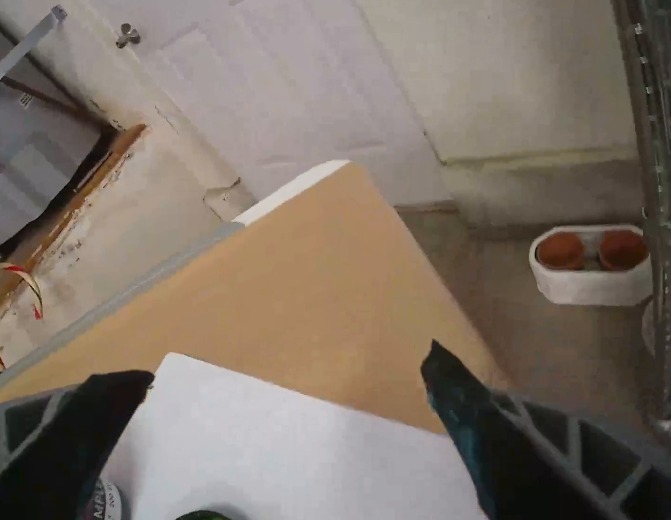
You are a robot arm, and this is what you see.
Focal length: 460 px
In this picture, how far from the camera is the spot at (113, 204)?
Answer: 1.517 metres
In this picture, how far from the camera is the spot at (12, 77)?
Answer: 1.392 metres
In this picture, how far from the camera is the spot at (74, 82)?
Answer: 1.587 metres
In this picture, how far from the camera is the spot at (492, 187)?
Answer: 1.139 metres
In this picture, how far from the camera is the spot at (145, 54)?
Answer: 1.357 metres
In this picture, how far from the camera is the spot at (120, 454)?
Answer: 0.289 metres
